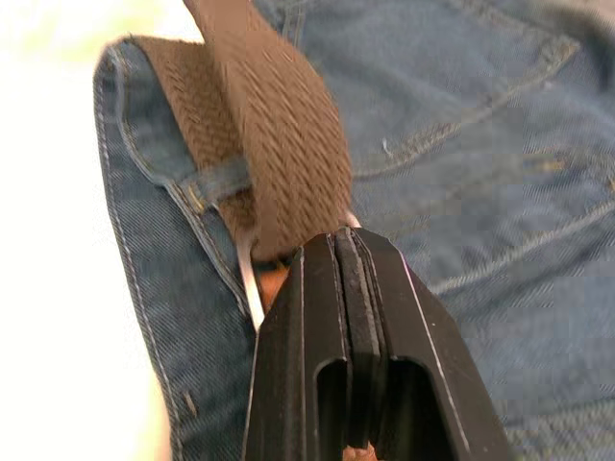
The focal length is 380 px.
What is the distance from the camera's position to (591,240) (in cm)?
14.8

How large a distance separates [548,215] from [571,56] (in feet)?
0.397

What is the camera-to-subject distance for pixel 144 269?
124 mm

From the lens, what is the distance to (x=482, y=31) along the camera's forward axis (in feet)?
0.745

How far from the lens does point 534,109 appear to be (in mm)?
194

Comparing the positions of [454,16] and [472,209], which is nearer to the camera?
[472,209]

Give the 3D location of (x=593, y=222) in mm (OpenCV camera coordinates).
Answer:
(115, -2, 151)

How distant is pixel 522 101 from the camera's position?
0.198 m

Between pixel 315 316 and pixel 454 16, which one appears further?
pixel 454 16

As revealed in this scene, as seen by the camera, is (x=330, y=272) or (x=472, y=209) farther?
(x=472, y=209)

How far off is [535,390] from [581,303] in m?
0.037

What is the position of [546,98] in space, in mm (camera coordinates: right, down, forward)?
(125, -68, 196)

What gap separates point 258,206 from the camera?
0.089m

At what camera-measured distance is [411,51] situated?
0.215 metres

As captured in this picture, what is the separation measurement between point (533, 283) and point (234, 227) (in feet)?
0.360

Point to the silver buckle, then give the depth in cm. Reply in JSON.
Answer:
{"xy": [249, 280], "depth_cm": 9.9}

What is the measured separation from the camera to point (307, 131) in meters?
0.087

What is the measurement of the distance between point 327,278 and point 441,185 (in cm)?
11.6
